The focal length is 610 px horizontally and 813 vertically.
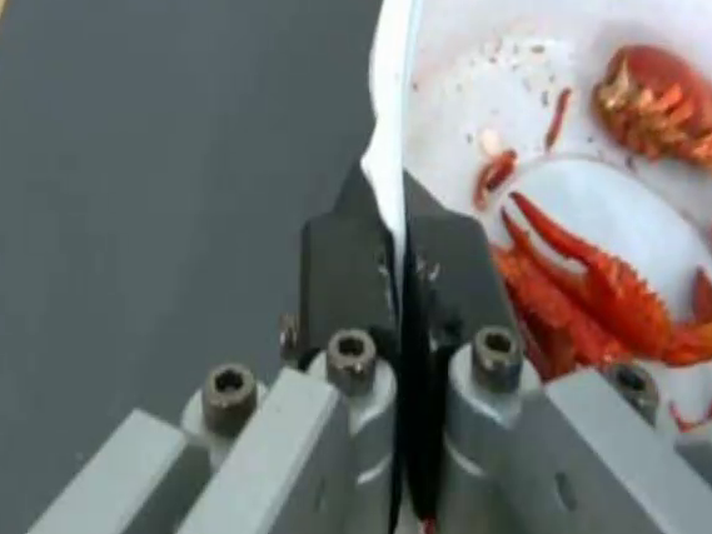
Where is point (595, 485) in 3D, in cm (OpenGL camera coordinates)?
(3.0, -2.0, -7.8)

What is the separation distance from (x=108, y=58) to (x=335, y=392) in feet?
0.611

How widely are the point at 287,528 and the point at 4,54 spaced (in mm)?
214

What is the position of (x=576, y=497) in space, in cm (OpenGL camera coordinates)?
(2.8, -2.2, -8.2)

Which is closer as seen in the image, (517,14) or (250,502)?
(250,502)

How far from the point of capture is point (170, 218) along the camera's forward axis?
212 mm

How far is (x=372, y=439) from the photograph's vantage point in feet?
0.307

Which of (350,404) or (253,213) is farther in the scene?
(253,213)

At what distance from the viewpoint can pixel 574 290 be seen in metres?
0.213

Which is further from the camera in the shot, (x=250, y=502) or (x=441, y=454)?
(x=441, y=454)

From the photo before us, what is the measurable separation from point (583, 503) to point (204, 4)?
0.712 ft

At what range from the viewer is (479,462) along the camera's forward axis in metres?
0.096

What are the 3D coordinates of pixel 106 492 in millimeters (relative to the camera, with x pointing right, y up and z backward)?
(-31, -21, -76)

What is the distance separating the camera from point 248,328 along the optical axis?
0.668 feet

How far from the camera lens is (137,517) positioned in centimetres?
7.4

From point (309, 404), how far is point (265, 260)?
13.2 cm

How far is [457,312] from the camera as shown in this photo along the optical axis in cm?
10.6

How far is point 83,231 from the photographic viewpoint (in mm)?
205

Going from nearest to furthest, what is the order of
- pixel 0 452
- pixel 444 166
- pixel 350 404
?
pixel 350 404 < pixel 0 452 < pixel 444 166

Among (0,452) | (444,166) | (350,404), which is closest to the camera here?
(350,404)

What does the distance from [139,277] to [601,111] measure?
17.8 centimetres

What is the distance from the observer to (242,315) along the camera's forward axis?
0.673 feet

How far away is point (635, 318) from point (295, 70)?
0.467 feet
